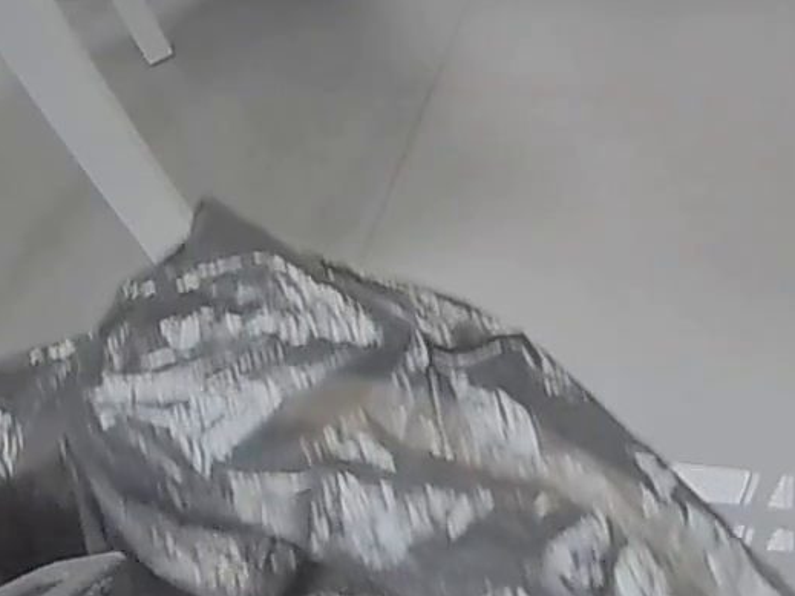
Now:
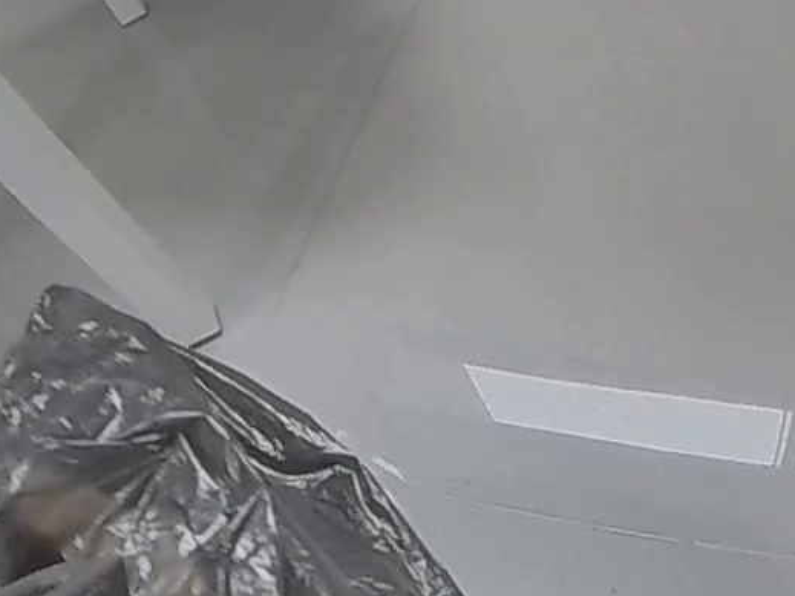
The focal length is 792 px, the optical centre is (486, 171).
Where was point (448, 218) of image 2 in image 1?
[495, 242]
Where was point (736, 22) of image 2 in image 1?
[750, 69]
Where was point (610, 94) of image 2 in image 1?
[640, 132]
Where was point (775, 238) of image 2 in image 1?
out of view
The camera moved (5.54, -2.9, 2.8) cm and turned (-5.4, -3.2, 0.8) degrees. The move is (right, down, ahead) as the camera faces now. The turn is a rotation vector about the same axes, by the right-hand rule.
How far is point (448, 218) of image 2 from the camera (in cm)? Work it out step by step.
In image 1: (495, 242)
Lens distortion: small
Corrected for the turn = (495, 242) rotated by (5.4, 3.2, -0.8) degrees = (540, 167)
Parallax in x = 540 − 448 = 92 px
Pixels from centre = 540 − 486 = 54 px
Depth = (focal length × move right − pixels from centre × move ahead) ÷ parallax = (792 × 5.54 − 54 × 2.8) ÷ 92 = (4387.68 − 151.2) ÷ 92 = 4236.48 ÷ 92 = 46.0 cm
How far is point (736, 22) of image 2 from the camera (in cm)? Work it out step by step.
In image 1: (750, 69)
Lens distortion: too large to triangulate
Depth ≈ 50.0 cm
